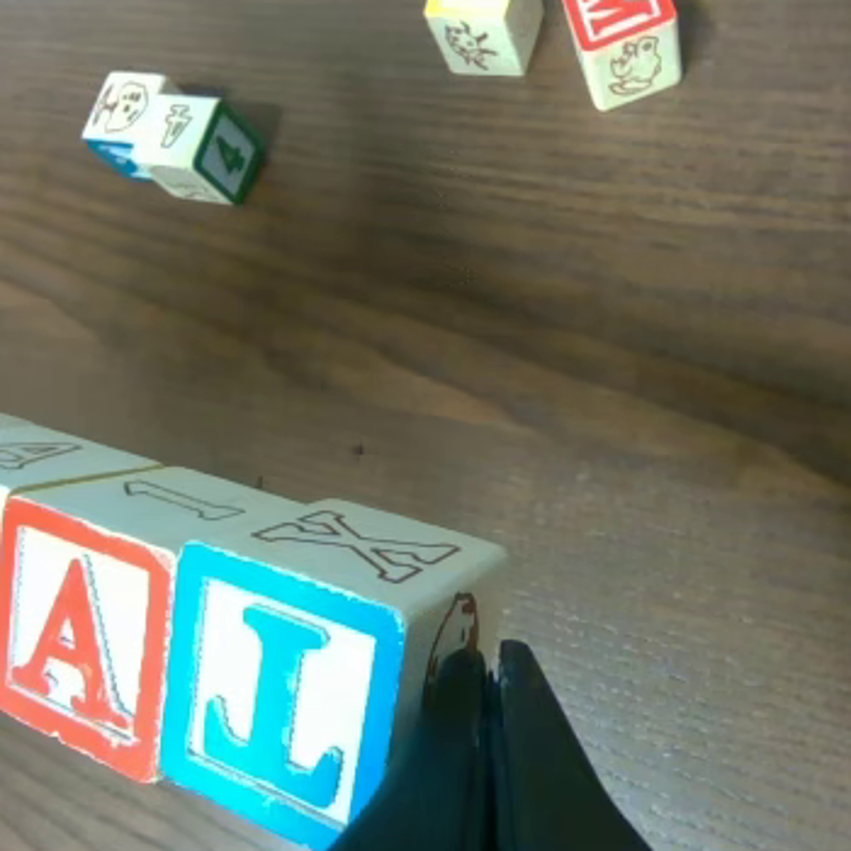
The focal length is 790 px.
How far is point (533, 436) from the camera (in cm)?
24.6
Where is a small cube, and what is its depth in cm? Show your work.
Position in the image: (609, 47)
Edges: (577, 51), (677, 26)
Size in the image = √((677 − 577)² + (51 − 26)²) = 103 px
Real size ≈ 3.1 cm
Depth = focal length × real size / size in the image = 790 × 3.1 / 103 = 23.8 cm
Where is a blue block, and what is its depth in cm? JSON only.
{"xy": [285, 647], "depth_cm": 8.5}
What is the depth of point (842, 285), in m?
0.230
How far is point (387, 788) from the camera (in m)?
0.062
